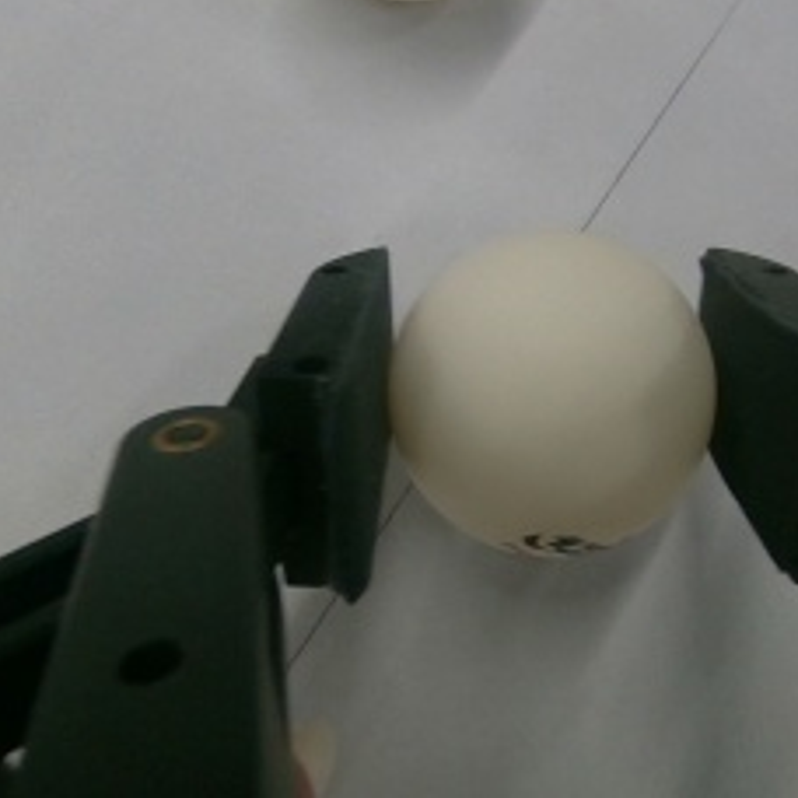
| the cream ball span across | 0.039 m |
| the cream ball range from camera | 0.084 m |
